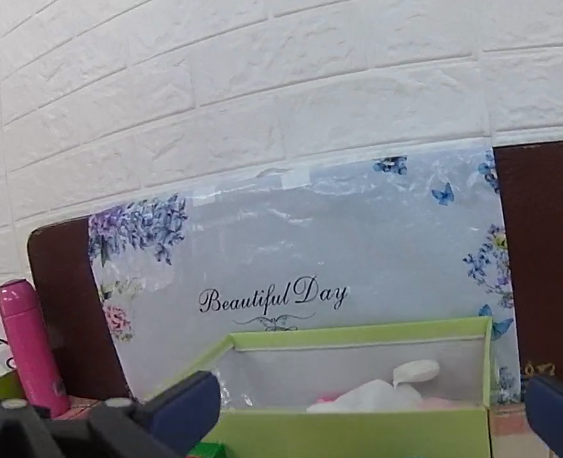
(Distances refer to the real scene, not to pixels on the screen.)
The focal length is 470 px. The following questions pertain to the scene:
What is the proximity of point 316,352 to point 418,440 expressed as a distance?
0.655 feet

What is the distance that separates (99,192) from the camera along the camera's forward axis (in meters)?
0.598

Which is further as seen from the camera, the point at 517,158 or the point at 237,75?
the point at 237,75

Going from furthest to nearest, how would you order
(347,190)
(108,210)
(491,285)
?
(108,210)
(347,190)
(491,285)

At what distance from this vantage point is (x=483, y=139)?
1.329 ft

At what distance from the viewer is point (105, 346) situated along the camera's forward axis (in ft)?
1.995

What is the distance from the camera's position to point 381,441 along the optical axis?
290 millimetres

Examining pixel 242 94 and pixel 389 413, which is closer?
pixel 389 413

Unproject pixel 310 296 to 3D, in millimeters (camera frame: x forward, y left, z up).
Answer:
(471, -28, -67)

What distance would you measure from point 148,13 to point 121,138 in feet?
0.511

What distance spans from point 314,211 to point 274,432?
213mm

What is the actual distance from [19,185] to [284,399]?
0.518 m

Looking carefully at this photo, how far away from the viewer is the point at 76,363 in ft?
2.127

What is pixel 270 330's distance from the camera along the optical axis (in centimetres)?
49.8

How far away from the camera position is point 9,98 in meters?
0.660

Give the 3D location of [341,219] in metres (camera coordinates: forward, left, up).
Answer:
(0.447, -0.056, 0.009)

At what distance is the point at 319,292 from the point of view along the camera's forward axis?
46.6cm

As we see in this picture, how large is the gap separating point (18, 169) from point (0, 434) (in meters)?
0.710

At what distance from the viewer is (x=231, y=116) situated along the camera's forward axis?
0.504 metres

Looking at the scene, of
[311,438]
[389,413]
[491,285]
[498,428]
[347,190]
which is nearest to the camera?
[389,413]

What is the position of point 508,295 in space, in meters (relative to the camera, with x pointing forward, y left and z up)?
(0.393, -0.203, -0.059)

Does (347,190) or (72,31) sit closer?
(347,190)

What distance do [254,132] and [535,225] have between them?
29.3 centimetres
